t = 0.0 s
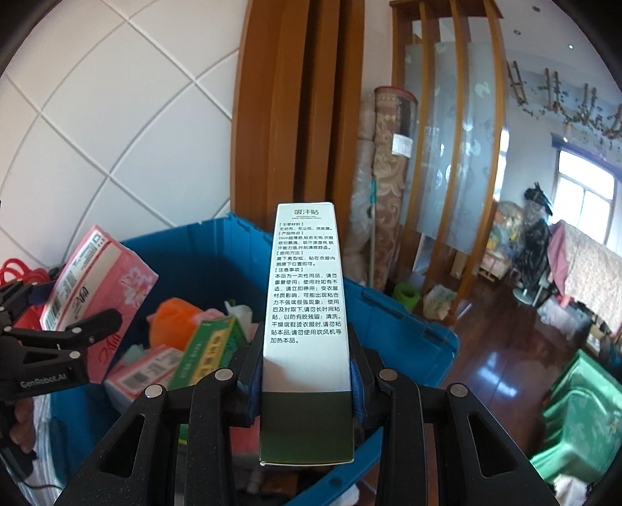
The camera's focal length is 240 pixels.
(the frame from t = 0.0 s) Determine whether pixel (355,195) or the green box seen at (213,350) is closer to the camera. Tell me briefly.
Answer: That's the green box seen at (213,350).
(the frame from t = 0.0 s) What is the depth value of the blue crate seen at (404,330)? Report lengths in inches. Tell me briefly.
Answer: 10.0 in from the camera.
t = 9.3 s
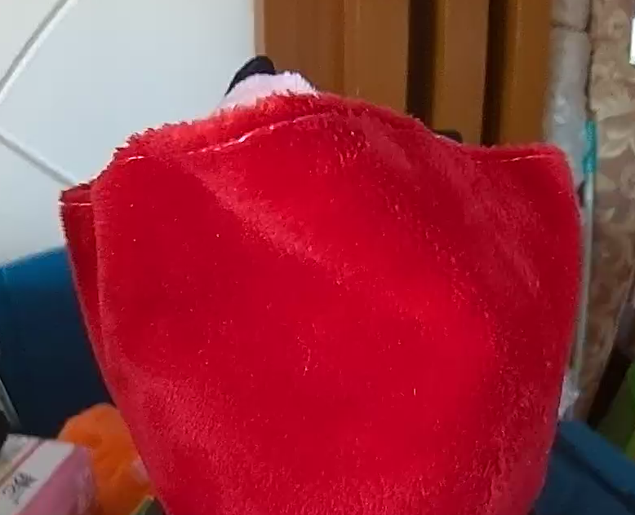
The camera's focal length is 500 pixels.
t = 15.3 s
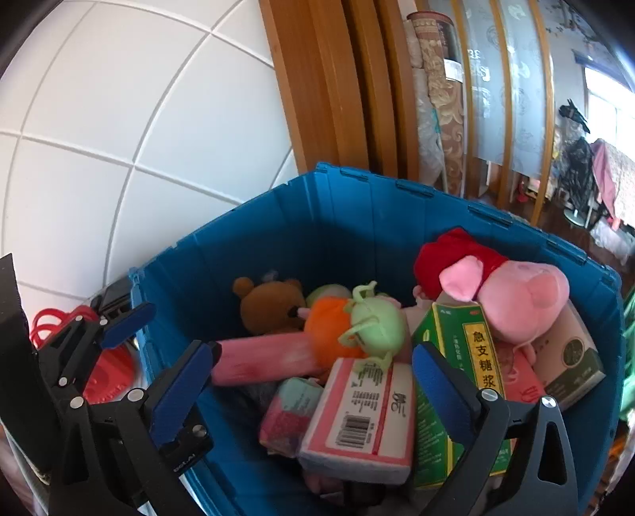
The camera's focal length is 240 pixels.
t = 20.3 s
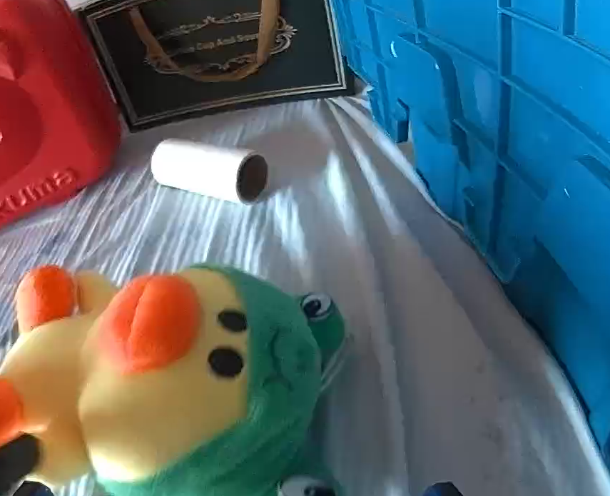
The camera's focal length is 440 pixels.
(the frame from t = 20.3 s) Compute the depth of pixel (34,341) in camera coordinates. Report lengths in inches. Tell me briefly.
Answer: Estimated at 6.5 in.
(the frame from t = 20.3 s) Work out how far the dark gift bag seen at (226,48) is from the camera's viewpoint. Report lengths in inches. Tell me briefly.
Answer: Depth: 18.2 in.
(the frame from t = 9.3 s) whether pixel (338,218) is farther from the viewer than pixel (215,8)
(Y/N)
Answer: N
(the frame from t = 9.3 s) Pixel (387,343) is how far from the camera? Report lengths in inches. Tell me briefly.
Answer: Approximately 2.7 in.
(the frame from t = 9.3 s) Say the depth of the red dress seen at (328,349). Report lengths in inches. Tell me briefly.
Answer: Roughly 2.8 in from the viewpoint.
